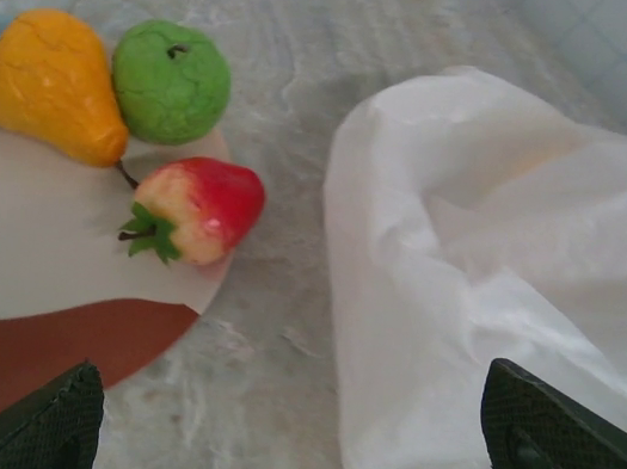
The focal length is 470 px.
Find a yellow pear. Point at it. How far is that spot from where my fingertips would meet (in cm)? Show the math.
Where the fingertips would meet: at (292, 386), depth ~ 9.6 cm
Yellow pear: at (44, 85), depth ~ 23.1 cm
Forward = object depth - fingertip depth = 23.1 - 9.6 = 13.5 cm
Right of the fingertips ~ -12.2 cm
Down from the fingertips ~ -10.3 cm
Total distance = sqrt(forward**2 + right**2 + down**2) = sqrt(13.5**2 + (-12.2)**2 + (-10.3)**2) = 20.9 cm
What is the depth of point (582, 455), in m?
0.06
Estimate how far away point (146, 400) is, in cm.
23.2
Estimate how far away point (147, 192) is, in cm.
23.6
